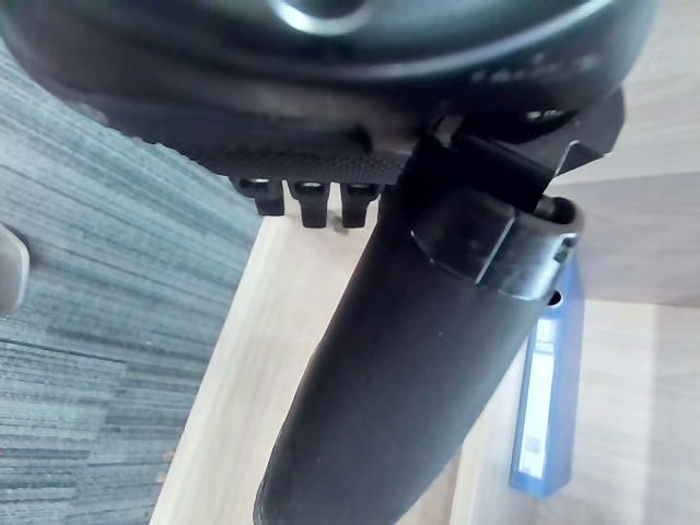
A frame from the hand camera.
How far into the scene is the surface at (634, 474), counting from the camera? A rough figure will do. 47 cm
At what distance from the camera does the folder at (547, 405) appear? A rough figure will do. 38 cm
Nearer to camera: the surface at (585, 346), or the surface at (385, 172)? the surface at (385, 172)
